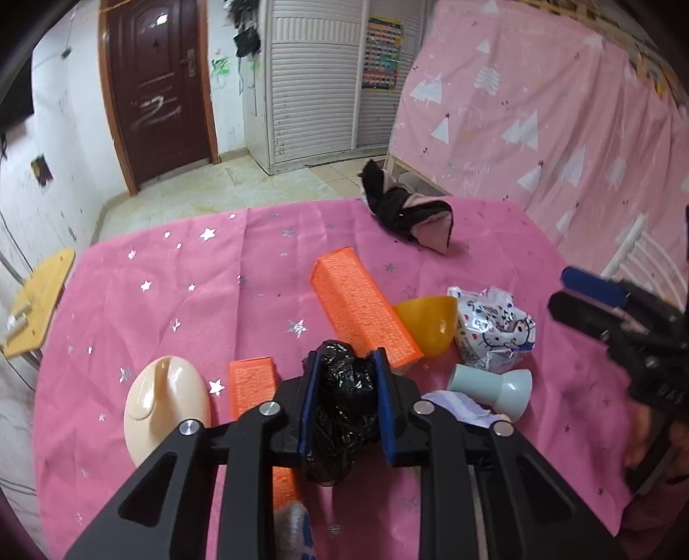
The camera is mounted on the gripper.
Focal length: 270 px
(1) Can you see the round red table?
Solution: no
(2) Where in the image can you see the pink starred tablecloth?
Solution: (172, 280)
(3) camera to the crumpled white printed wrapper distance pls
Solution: approx. 14.5 centimeters
